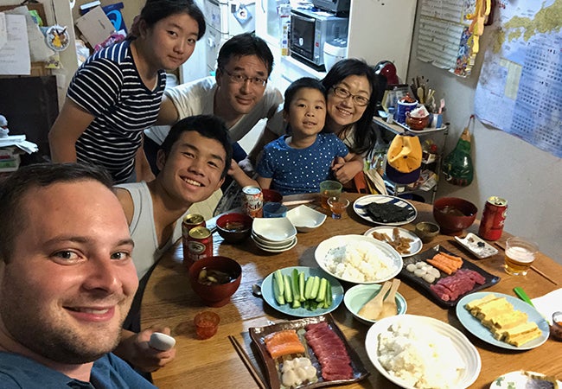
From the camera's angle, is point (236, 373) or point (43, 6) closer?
point (236, 373)

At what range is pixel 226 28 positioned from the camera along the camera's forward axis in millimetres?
4812

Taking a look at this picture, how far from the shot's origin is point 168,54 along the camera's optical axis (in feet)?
6.46

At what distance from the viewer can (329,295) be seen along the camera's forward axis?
139 centimetres

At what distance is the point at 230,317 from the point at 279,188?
100 cm

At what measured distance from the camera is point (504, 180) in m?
2.95

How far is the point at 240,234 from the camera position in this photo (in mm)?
1626

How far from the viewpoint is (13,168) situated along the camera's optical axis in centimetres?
280

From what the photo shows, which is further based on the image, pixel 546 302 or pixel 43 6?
pixel 43 6

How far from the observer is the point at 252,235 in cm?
164

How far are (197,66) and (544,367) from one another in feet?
17.1

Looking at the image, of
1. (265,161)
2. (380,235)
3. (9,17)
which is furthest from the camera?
(9,17)

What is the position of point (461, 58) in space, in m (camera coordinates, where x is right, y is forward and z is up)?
(1.16, 3.08, 0.88)

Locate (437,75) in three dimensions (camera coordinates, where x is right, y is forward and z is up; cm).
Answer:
(110, 335, 83)

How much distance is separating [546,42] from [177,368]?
8.28ft

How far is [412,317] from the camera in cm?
130

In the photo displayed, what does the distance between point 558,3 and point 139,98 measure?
216cm

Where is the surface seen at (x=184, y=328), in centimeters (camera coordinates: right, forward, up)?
(-26, 127, -36)

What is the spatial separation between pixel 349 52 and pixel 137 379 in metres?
2.80

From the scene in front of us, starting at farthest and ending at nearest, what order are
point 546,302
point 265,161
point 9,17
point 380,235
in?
point 9,17, point 265,161, point 380,235, point 546,302

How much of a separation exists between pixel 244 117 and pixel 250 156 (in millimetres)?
200

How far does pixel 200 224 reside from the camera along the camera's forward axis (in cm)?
155
